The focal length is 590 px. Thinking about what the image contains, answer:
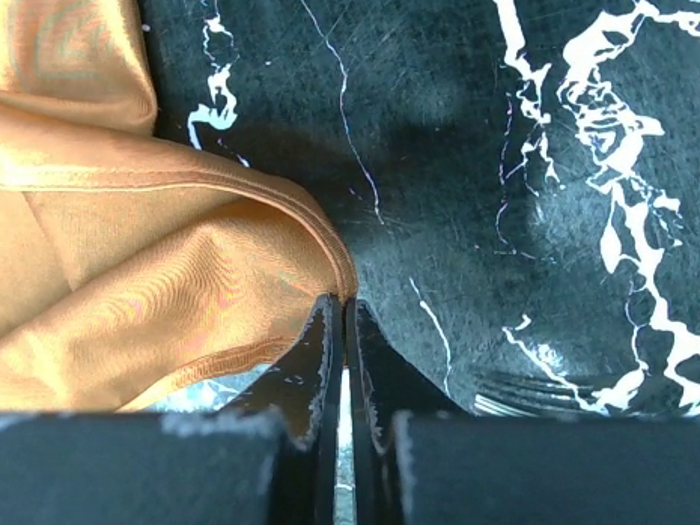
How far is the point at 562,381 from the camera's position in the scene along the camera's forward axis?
219mm

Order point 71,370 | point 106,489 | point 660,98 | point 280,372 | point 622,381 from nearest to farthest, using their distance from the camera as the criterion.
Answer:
point 106,489, point 280,372, point 660,98, point 622,381, point 71,370

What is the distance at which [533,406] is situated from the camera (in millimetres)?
224

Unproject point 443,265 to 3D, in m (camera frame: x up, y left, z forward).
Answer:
(-0.001, -0.034, 0.217)

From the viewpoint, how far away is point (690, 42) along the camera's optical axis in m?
0.18

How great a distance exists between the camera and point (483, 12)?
0.19 metres

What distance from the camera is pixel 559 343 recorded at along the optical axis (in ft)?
0.71

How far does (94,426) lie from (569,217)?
19.3cm

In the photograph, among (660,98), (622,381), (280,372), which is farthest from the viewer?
(622,381)

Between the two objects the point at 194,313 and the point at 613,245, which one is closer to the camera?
the point at 613,245

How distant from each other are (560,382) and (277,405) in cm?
16.4

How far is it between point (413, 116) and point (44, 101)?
0.14 meters

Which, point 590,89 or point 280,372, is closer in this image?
point 280,372

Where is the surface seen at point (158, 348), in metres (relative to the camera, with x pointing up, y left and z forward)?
(-0.034, 0.075, 0.233)

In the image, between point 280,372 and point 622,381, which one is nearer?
point 280,372

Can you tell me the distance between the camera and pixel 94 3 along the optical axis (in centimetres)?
21.1

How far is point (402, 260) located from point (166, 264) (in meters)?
0.09

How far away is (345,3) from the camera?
200 millimetres

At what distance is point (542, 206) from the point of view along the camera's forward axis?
20.4 cm

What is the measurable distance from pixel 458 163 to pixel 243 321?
0.10 metres

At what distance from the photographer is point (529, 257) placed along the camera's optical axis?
210 millimetres

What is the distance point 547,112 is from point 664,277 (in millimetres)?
70

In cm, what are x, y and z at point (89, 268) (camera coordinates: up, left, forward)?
(-0.2, 10.7, 24.1)
